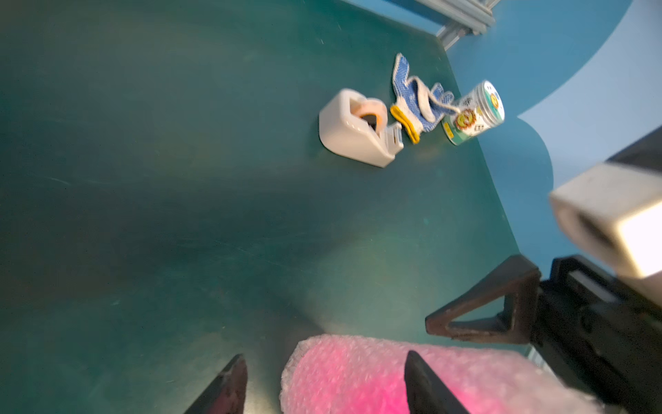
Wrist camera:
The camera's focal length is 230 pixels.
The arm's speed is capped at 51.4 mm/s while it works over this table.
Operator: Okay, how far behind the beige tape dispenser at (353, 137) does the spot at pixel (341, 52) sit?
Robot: 7.0 centimetres
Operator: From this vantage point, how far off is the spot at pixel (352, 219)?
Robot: 29.1 centimetres
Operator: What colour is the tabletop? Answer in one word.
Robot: Green
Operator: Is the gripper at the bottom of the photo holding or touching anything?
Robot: A fuzzy pink thing is at its fingers, but it isn't clear whether they are gripping it.
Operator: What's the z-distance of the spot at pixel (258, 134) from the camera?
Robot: 24.9 centimetres
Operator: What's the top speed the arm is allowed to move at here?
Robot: The arm may move at up to 51.4 mm/s.
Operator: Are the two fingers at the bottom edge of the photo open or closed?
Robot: They are open
